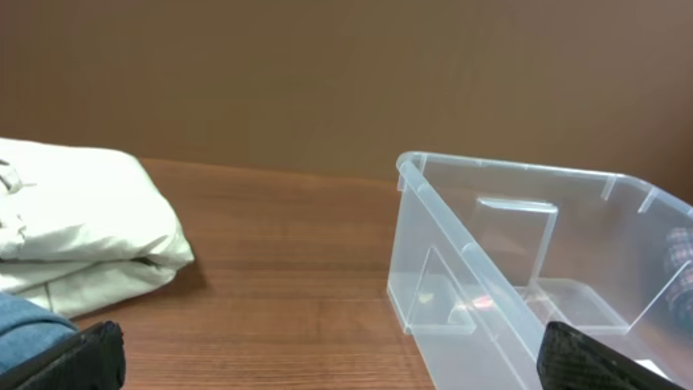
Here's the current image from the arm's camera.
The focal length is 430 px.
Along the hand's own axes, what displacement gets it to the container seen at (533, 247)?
20.3 cm to the right, 17.4 cm down and 30.1 cm forward.
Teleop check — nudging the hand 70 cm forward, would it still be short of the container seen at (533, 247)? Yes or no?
No.
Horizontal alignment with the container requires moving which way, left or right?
right
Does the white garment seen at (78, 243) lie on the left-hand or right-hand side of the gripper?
left
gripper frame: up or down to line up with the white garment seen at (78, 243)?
Down.
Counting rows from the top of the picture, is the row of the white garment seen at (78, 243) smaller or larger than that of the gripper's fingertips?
Smaller.
